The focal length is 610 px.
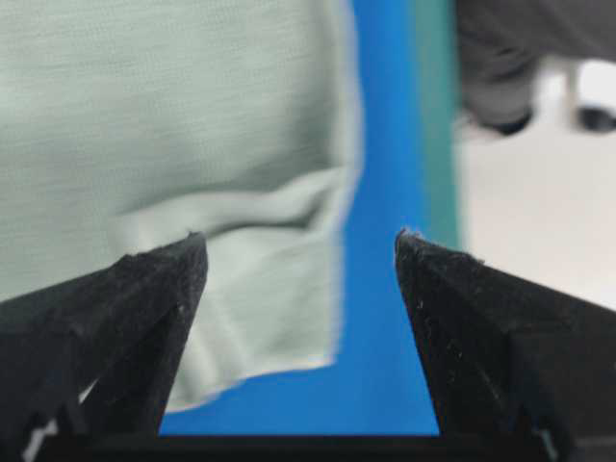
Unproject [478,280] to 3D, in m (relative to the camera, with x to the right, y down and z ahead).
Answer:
(0.035, 0.010, 0.119)

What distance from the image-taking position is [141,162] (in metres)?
0.224

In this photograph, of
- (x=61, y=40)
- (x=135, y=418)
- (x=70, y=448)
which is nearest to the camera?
(x=70, y=448)

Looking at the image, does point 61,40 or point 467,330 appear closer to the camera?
point 467,330

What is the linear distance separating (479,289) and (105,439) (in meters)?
0.072

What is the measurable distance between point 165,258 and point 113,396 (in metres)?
0.031

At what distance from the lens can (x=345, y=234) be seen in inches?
10.06

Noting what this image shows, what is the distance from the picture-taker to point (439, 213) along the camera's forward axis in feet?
0.871

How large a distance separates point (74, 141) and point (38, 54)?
0.031m

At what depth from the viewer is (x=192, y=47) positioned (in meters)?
0.222

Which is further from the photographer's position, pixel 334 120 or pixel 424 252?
pixel 334 120

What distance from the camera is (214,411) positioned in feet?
0.832

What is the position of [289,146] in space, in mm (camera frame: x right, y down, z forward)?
(-3, -31, 240)

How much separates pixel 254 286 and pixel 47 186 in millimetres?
87

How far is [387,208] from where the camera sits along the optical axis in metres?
0.259

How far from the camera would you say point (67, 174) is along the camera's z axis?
218 mm

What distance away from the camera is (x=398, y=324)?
26.8 cm

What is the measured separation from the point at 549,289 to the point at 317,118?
144mm

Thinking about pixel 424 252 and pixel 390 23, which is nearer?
pixel 424 252

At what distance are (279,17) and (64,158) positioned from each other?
93 millimetres

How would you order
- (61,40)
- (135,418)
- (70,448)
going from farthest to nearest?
(61,40) > (135,418) > (70,448)

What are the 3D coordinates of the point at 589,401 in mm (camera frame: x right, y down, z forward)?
(41, 24, 85)

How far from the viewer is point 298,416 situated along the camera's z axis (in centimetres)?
26.4
